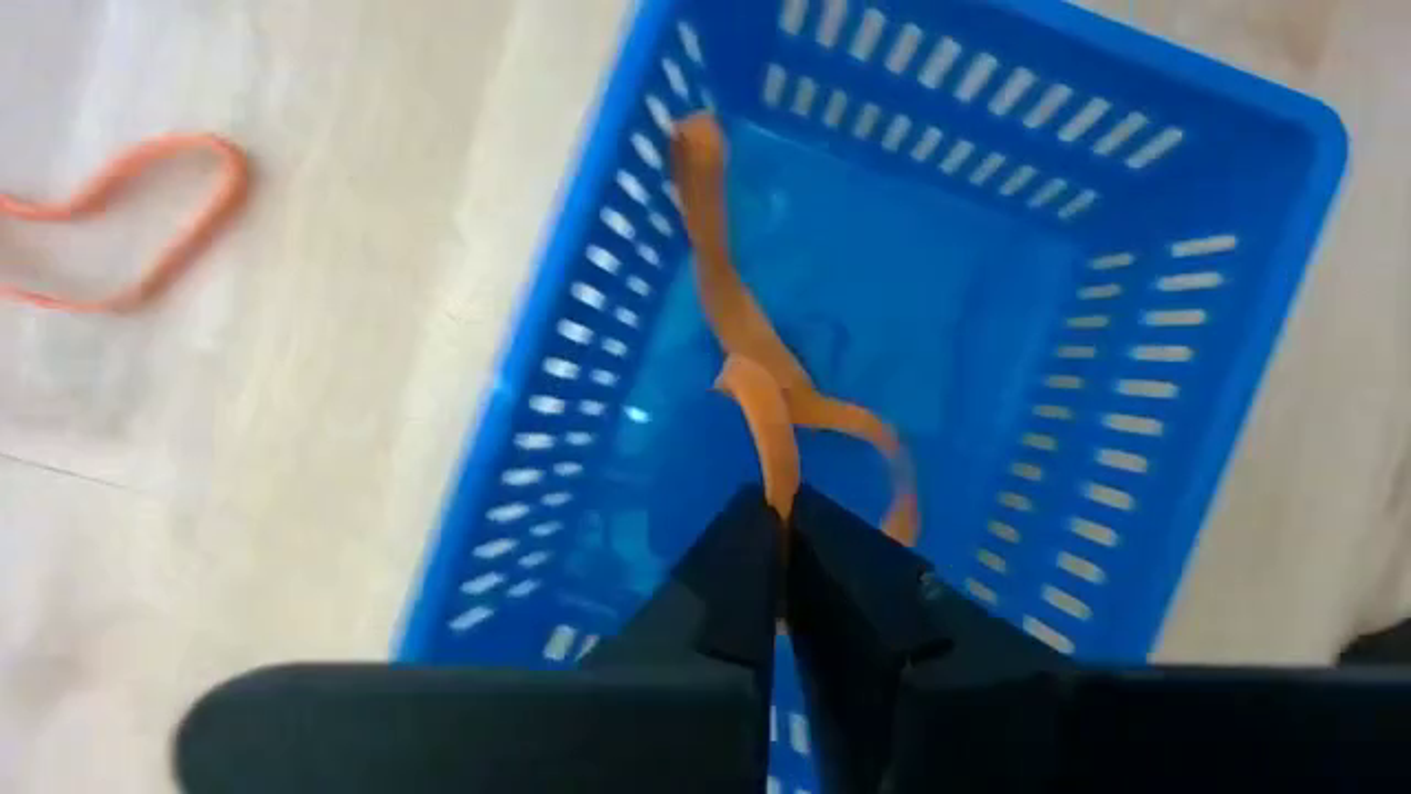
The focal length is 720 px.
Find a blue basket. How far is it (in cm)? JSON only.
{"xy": [1030, 190], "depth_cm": 15.4}
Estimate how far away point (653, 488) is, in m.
0.168
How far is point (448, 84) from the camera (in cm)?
16.7
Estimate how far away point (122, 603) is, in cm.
17.2
